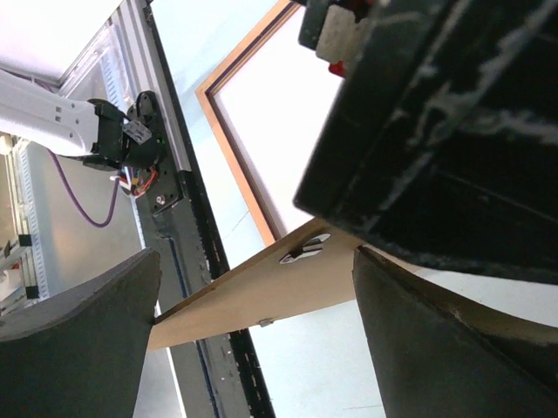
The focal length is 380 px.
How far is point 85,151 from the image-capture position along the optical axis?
0.447m

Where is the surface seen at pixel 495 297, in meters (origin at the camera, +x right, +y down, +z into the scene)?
(0.191, 0.078, 0.340)

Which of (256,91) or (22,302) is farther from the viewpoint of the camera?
(22,302)

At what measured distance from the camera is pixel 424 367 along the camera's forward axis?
0.089 metres

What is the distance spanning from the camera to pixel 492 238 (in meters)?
0.050

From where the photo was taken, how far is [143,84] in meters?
0.628

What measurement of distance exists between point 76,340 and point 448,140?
8.0cm

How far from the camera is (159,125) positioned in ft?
1.913

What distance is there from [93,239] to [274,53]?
1.573 ft

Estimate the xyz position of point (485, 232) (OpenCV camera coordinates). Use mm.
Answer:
(26, 3, 49)

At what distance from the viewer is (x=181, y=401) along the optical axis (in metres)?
0.535

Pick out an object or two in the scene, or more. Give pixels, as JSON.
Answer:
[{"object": "small metal hanger", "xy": [303, 248]}]

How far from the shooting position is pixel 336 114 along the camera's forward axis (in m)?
0.042

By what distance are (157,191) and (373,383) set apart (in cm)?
40.5

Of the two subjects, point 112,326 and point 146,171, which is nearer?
point 112,326

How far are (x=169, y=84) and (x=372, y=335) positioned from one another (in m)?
0.570

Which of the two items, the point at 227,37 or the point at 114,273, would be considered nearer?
the point at 114,273

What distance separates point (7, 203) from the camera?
35.99 inches
